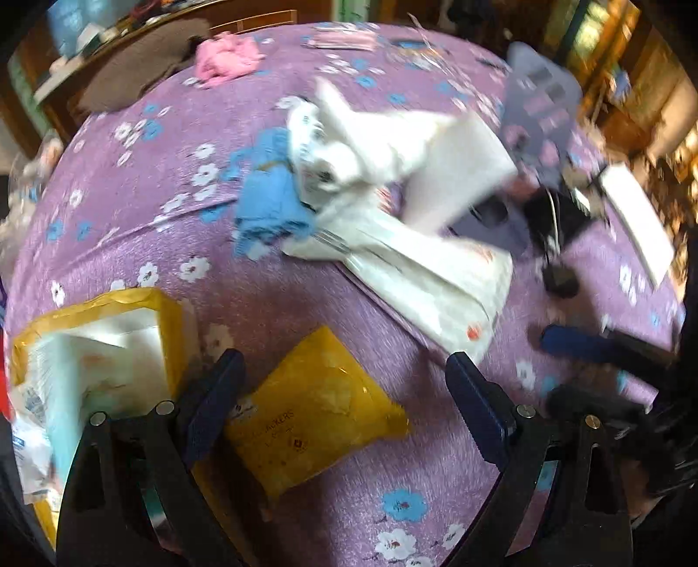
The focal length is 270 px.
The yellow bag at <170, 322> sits ten centimetres from the camera.
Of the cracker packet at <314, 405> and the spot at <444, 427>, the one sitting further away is the spot at <444, 427>.
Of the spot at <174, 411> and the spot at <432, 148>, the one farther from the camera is the spot at <432, 148>.
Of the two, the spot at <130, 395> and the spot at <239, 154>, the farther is the spot at <239, 154>.
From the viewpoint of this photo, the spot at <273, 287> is fourteen centimetres away.
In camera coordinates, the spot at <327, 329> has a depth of twelve centimetres.
